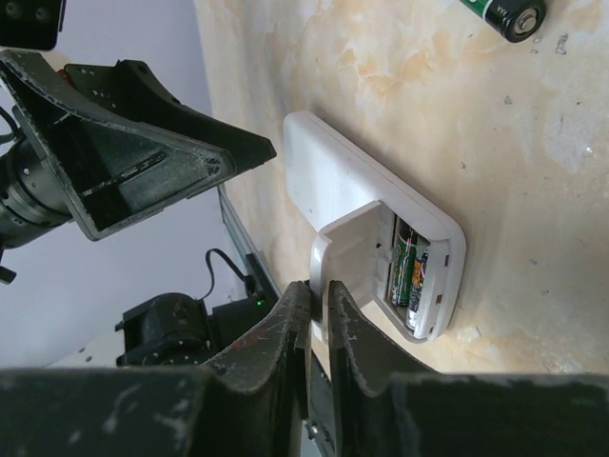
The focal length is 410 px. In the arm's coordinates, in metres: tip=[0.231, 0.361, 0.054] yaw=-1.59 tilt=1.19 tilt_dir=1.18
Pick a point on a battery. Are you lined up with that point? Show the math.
Battery: pixel (421, 261)
Where the gripper would land, going straight down: (392, 269)
Offset right in the image ≈ 0.014 m
Offset up in the image ≈ 0.012 m
Image right, in the arm's axes = (cos(yaw), sin(yaw)) = (cos(-1.59), sin(-1.59)) = (-0.019, -1.000)
Image up, in the arm's axes = (-sin(yaw), cos(yaw)) = (1.000, -0.019)
Move = offset right × image right + offset up × image up = 0.014 × (-0.019, -1.000) + 0.012 × (1.000, -0.019) = (0.012, -0.014) m
New position = tip + move = (0.231, 0.361) + (0.012, -0.014) = (0.243, 0.347) m
Distance to move = √(0.012² + (-0.014)²) = 0.018 m
Lined up (within 0.02 m)? 0.018 < 0.02, so yes
